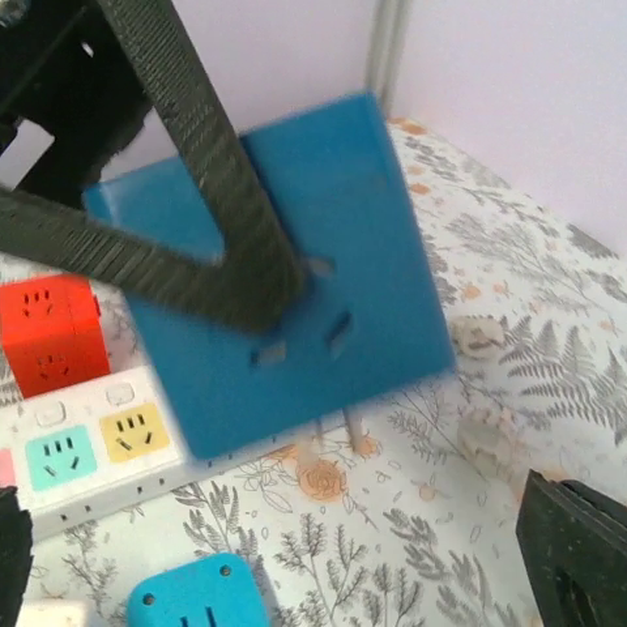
Along the image's horizontal, which way should someone push the block at [294, 301] to move it toward the strip at [18, 463], right or left?
left
First claim: the block at [294, 301] is not nearer the camera than the strip at [18, 463]. Second claim: the strip at [18, 463] is not nearer the camera than the block at [294, 301]. Which is mistaken, the first claim or the second claim?
the first claim
With x set to the block at [294, 301]'s center column, would img[:, x:] contain the strip at [18, 463]'s center?
no
